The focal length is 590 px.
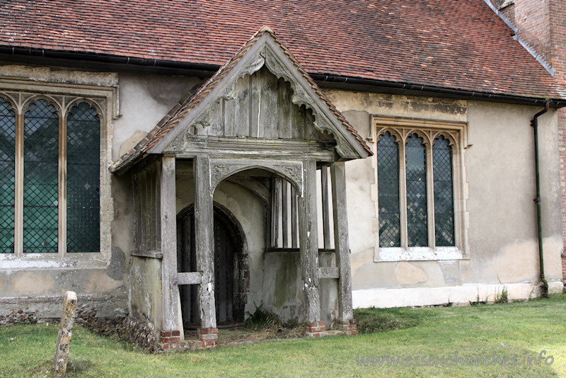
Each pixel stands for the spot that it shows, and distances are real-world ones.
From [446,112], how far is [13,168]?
8578mm

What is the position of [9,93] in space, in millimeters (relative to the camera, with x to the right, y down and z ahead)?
(-4546, -1594, 9844)

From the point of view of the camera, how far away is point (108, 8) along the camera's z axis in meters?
11.1

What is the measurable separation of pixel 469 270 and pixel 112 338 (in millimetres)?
7461

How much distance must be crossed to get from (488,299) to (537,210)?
2357 mm

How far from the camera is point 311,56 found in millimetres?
11570

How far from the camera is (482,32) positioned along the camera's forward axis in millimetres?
14914

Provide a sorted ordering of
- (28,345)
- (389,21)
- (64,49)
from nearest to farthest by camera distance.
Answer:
(28,345)
(64,49)
(389,21)

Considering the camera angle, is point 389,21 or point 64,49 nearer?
point 64,49

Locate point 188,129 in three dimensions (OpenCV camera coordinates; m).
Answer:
(-1.27, -0.79, 7.96)

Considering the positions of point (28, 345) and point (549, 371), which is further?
point (28, 345)

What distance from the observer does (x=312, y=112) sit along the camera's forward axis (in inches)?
337

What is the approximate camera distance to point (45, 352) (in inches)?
282

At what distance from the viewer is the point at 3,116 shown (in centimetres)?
988

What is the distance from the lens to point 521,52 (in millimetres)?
14477

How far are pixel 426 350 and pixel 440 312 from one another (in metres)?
3.60

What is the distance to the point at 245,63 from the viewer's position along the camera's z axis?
8.13 m

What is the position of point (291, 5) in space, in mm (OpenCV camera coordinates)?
(184, -4150, 13383)

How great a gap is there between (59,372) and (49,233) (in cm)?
436

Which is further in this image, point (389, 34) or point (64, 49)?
point (389, 34)

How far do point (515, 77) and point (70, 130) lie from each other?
31.5 ft

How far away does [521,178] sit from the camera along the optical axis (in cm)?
1325

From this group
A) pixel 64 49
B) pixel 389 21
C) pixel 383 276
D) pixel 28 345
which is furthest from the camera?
pixel 389 21
